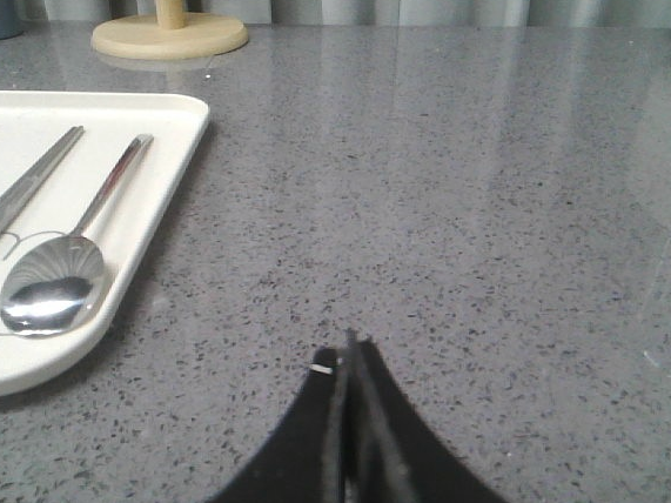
Prompt: How long would a straight line from the surface at (46, 348) to the surface at (494, 373) be? Tell me briefly.
Response: 157mm or so.

Prompt: Please estimate how far the surface at (42, 415) lies from the surface at (519, 306). Tell me briefly.
Response: Just about 174mm.

Prompt: Which of the surface at (519, 306) and the surface at (494, 373) is at the front, depth-wise? Answer in a sentence.
Response: That would be the surface at (494, 373).

Prompt: Is the camera closer to the surface at (46, 348) than to the surface at (28, 424)? (Y/N)
Response: N.

Prompt: Which is farther out, the surface at (42, 415) or the surface at (364, 394)? Answer in a sentence.
Response: The surface at (42, 415) is deeper.

Prompt: What's the depth to the surface at (308, 438)? Tell me briefly.
Response: Maybe 81mm.

